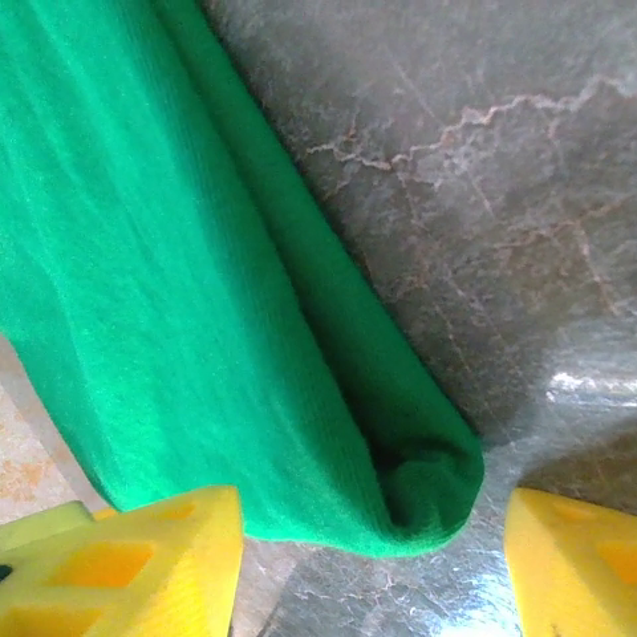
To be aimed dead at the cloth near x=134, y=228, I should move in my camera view up.
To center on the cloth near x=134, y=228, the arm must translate left.
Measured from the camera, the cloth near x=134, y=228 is 4in away.
